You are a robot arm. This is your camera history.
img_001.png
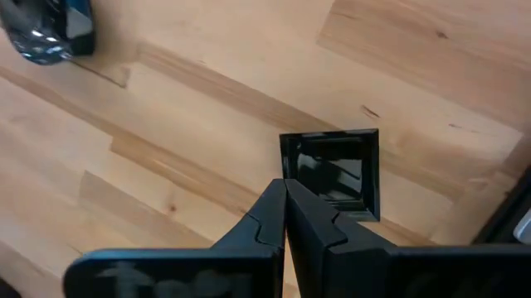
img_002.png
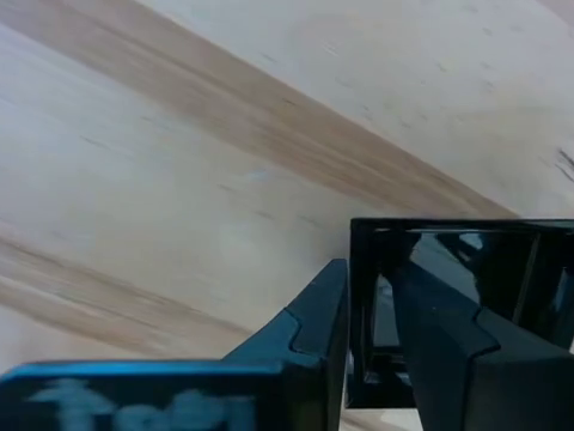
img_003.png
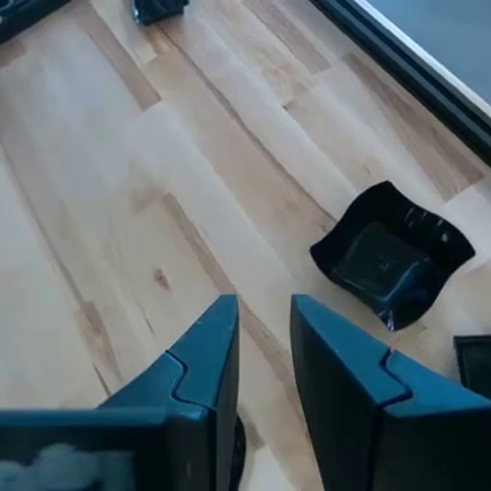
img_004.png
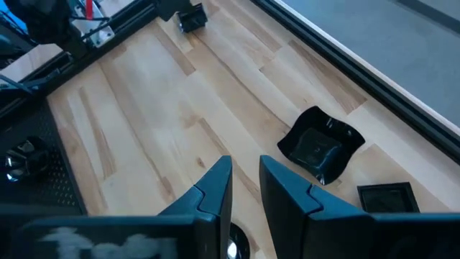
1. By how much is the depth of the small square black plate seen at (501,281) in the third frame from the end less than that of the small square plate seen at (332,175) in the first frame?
3.3 in
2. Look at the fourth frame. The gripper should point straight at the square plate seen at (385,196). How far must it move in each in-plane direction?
right: 7.5 in; down: 5.1 in
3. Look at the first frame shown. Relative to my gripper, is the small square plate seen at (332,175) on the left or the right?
right
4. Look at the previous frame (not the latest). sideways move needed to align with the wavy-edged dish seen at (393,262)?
right: 4.5 in
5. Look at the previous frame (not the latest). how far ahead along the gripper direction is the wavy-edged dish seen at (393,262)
8.7 in
